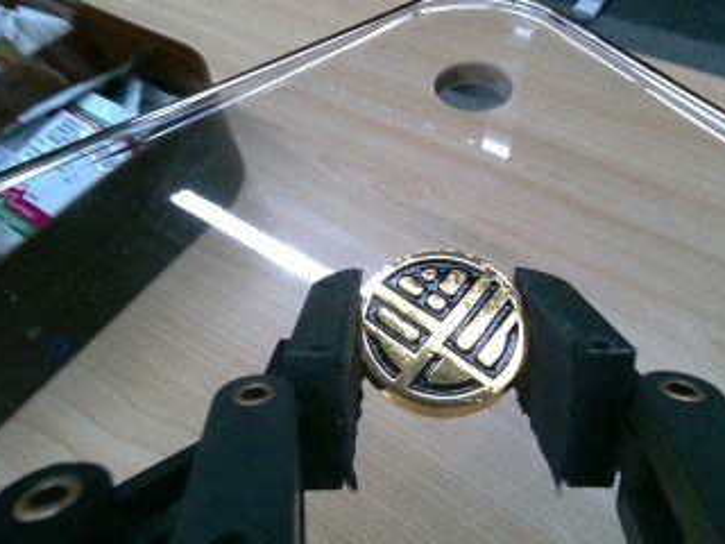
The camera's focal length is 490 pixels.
Find the distance between point [21, 28] and the camera. Around 299 millimeters.
With point [114, 168] as zero, what's the depth of point [198, 177]? Roughly 42 millimeters.
the camera and point [506, 116] more than 200 millimeters apart? Yes or no? yes
what is distance between point [114, 168] and point [479, 499] About 195 millimeters.
distance from camera to point [479, 499]? About 185 millimeters.
For the log: distance between point [456, 73] and point [198, 177]? I'd say 183 millimeters.
Camera-to-point [5, 375] range? It's roughly 208 millimeters from the lens.
If you stretched a string from point [5, 375] straight to point [21, 28], how long would it be? Estimated: 213 millimeters.
